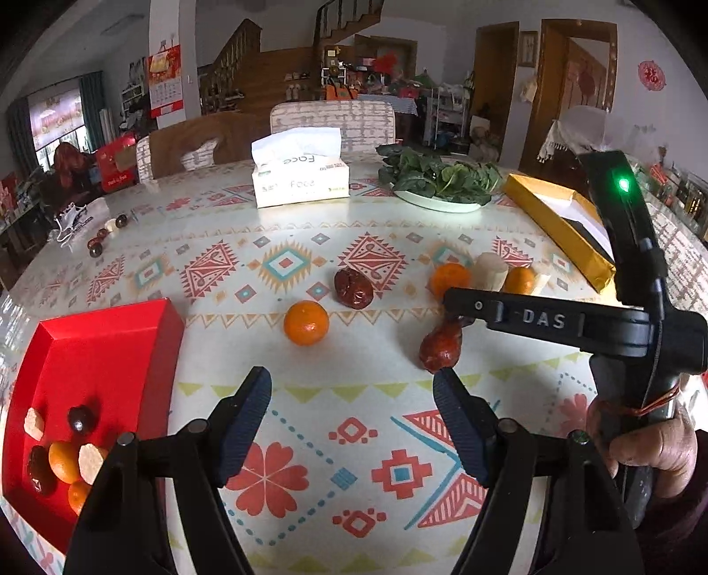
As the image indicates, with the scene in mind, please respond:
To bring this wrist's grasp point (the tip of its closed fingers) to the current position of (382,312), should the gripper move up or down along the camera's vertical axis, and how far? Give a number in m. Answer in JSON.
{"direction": "up", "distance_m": 0.023}

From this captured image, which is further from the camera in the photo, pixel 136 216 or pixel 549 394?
pixel 136 216

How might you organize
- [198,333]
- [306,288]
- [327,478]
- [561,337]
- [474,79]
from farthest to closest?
1. [474,79]
2. [306,288]
3. [198,333]
4. [327,478]
5. [561,337]

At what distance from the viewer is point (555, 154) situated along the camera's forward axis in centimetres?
118.5

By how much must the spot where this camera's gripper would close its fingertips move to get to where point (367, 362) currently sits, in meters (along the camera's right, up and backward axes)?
(0.011, -0.012, -0.064)

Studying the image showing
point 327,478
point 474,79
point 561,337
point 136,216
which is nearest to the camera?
point 561,337

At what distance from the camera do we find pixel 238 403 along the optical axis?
0.083 metres

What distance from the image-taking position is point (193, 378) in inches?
6.96

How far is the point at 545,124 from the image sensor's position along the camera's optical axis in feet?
5.501

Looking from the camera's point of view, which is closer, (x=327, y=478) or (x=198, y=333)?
(x=327, y=478)

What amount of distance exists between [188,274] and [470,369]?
0.291 m

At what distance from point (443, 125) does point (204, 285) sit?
12.910 feet

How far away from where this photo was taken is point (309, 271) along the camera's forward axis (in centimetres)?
26.6

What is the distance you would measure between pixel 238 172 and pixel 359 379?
0.513 metres

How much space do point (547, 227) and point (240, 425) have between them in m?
0.470

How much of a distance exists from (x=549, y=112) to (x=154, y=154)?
2967 millimetres

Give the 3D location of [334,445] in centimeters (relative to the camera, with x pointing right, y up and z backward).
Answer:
(-1.1, -9.1, -15.1)

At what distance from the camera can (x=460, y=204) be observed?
0.347 meters

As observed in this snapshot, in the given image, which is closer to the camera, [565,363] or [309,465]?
[309,465]

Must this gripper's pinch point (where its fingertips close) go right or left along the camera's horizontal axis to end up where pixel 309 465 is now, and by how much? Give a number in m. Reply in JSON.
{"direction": "left", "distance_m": 0.026}

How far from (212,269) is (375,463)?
0.246m

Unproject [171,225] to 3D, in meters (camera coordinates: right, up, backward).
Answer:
(-0.279, 0.112, -0.342)

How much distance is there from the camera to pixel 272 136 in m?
0.330

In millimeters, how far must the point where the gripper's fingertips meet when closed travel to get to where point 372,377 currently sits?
61

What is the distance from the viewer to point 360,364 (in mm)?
194

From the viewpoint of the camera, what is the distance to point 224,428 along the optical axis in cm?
7.0

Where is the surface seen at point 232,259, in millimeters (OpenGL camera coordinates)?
(-132, 43, -278)
